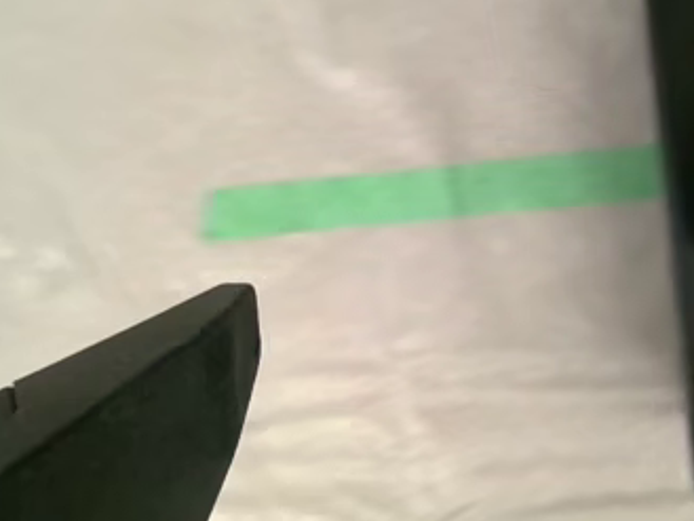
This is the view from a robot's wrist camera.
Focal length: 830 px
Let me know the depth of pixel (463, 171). 28.6 centimetres
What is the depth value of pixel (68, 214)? 33.3 centimetres
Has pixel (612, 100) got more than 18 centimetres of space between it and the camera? yes
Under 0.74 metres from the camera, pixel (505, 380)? yes
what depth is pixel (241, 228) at 31.4 centimetres
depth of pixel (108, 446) 7.8 centimetres
